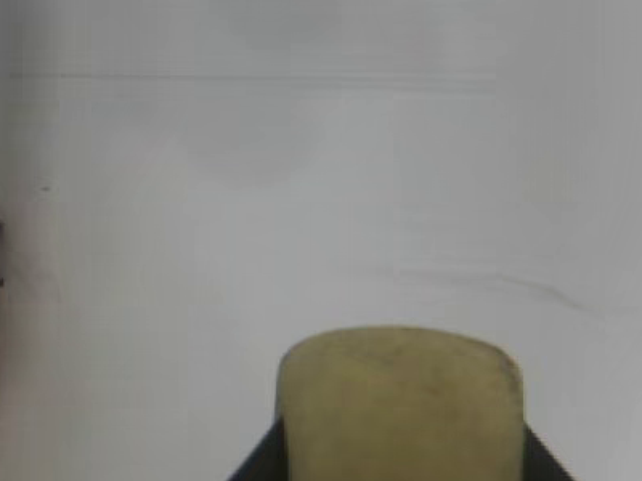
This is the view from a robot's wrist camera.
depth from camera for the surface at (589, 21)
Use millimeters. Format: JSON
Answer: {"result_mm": 282}
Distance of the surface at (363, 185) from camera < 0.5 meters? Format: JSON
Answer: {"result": true}
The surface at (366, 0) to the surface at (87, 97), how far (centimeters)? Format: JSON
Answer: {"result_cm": 10.7}
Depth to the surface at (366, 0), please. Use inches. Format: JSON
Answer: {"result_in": 11.6}
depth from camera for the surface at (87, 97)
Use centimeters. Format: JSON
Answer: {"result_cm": 31.2}
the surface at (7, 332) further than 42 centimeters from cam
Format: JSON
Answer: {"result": false}
